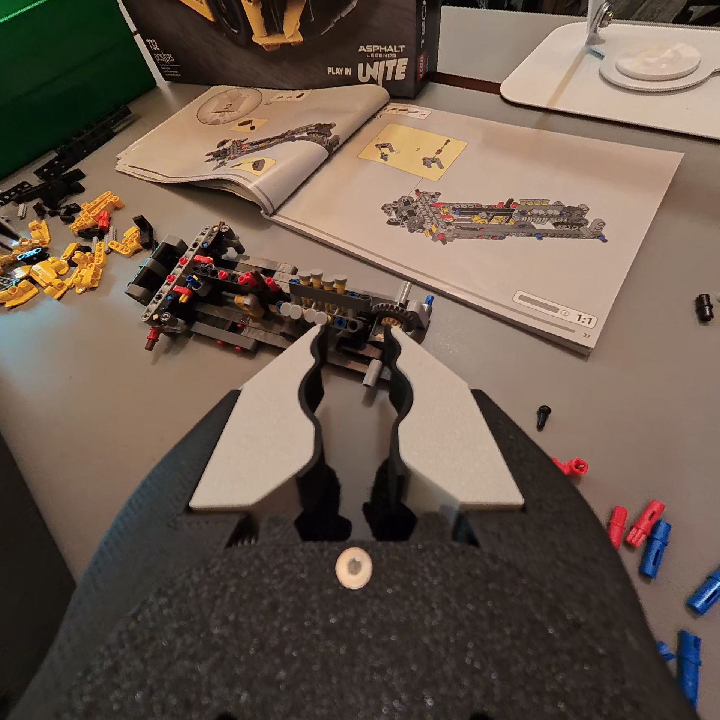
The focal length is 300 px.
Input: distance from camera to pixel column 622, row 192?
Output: ~21.9 cm
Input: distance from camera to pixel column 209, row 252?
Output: ~23.1 cm
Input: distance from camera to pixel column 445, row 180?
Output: ~25.4 cm
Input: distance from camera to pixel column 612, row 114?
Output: ~25.8 cm
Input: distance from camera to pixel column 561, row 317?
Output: ~18.3 cm
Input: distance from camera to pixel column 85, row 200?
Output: ~33.0 cm
